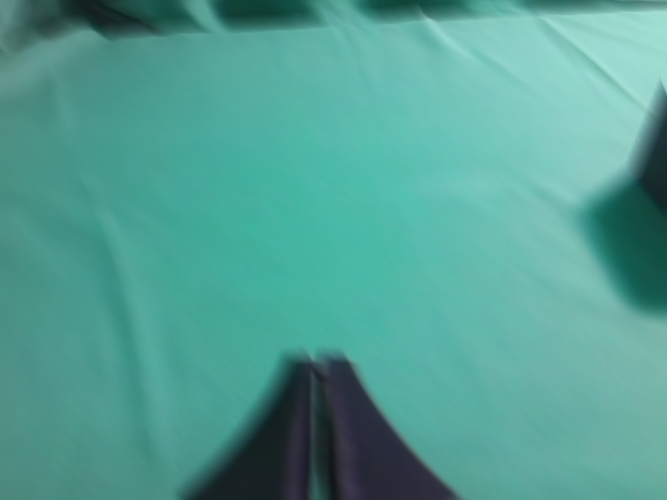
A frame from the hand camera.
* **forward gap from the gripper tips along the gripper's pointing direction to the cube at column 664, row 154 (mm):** 248
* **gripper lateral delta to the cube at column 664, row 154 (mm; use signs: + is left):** -213
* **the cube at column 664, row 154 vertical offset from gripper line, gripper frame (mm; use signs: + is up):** 6
